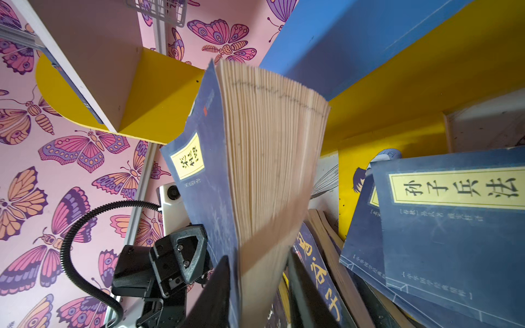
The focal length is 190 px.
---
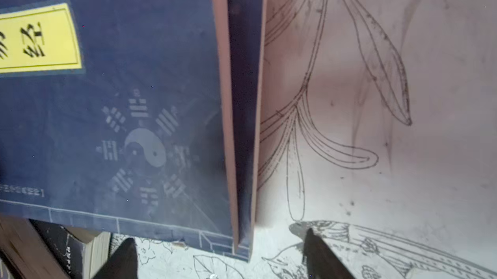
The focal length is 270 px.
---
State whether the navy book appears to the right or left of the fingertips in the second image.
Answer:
left
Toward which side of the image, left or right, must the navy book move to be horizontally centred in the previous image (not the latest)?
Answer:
left
